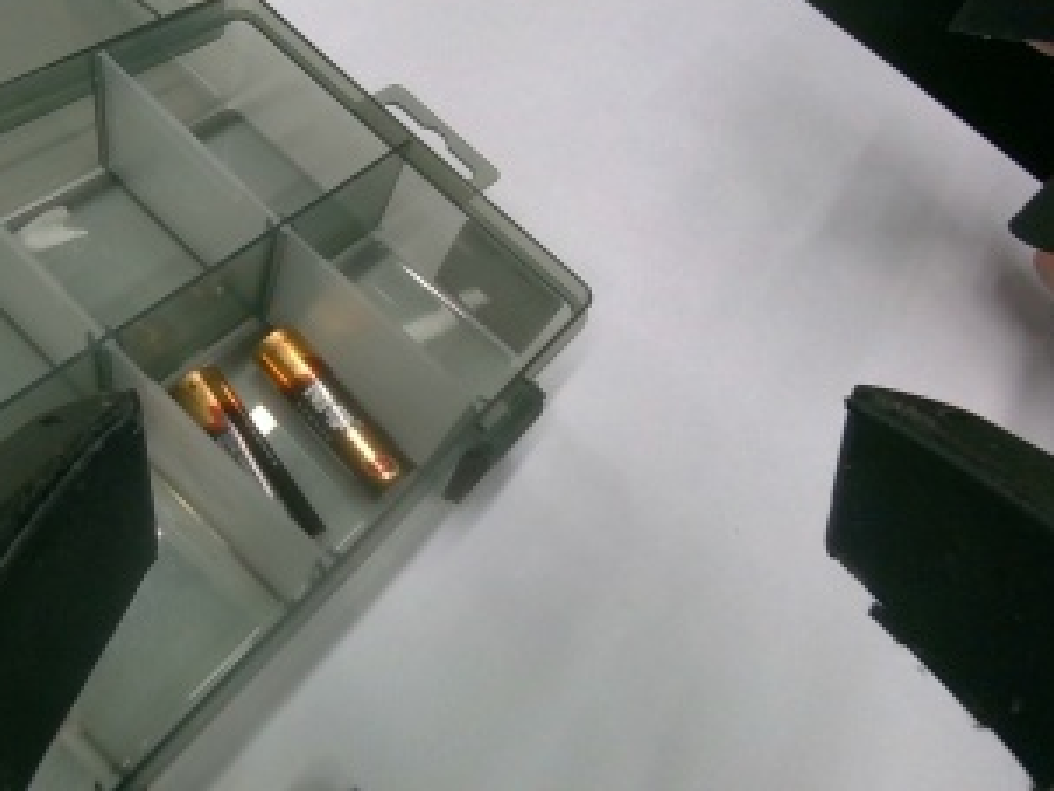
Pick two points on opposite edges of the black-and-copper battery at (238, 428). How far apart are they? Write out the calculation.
True size ≈ 4.4 cm
Edge pixels: (188, 376), (314, 507)
Apparent size = sqrt((314 - 188)^2 + (507 - 376)^2) = 182 px
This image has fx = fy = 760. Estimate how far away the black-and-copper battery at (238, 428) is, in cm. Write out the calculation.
Depth = focal length * true size / apparent size = 760 * 4.4 / 182 = 18.4 cm
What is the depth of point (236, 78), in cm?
22.9
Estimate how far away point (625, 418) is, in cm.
23.1
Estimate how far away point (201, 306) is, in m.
0.172
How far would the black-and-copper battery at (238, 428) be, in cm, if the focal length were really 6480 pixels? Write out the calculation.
Depth = focal length * true size / apparent size = 6480 * 4.4 / 182 = 156.7 cm
